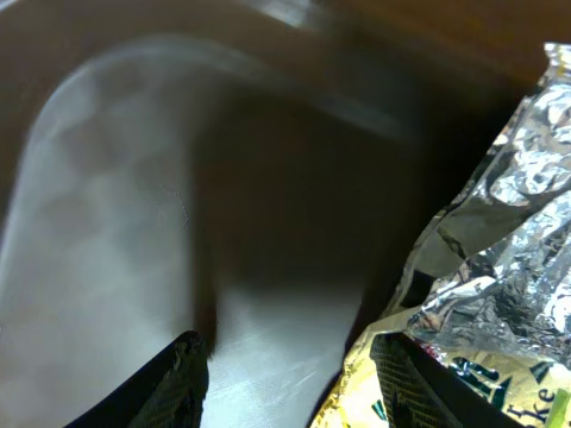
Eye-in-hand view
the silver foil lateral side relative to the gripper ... right
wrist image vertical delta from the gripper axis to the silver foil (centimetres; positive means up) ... 3.2
